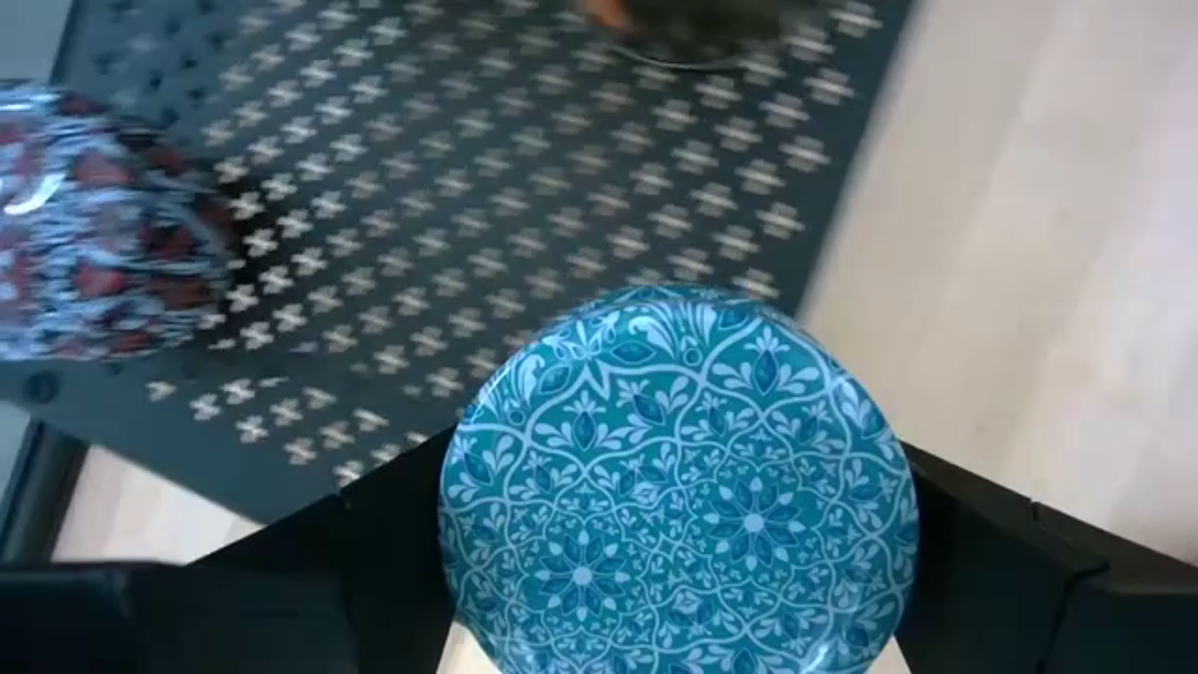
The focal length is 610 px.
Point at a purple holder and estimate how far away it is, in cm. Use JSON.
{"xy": [85, 223], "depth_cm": 13.0}
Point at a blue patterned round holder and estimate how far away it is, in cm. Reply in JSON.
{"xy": [678, 489], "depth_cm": 7.2}
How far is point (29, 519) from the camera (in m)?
0.321
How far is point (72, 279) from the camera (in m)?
0.132
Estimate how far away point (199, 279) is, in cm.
15.6
